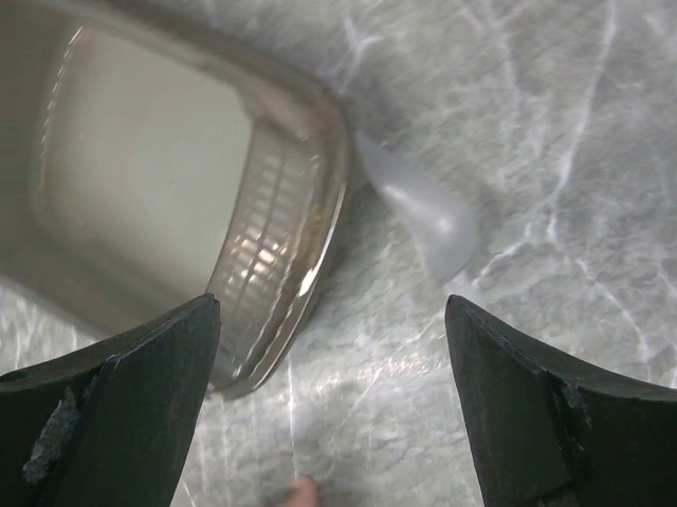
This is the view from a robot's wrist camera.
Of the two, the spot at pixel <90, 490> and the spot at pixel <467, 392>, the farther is the spot at pixel <467, 392>.
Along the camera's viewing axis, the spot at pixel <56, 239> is 42.4 cm out.
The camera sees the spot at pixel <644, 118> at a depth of 26.9 cm.
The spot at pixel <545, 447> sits 7.4 cm from the camera.
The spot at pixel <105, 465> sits 8.0 cm from the camera.
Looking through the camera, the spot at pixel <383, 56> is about 31.3 cm away.
